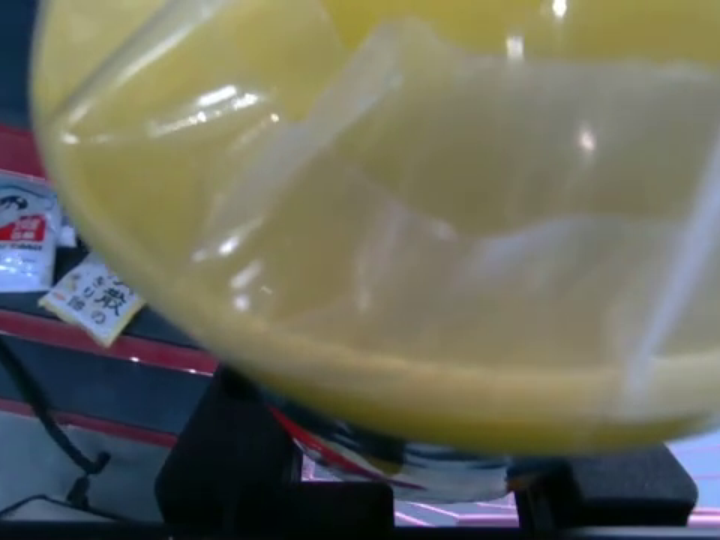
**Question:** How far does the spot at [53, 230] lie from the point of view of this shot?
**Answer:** 0.736 metres

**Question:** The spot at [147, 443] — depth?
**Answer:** 1.093 metres

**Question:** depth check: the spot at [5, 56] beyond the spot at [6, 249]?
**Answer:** no

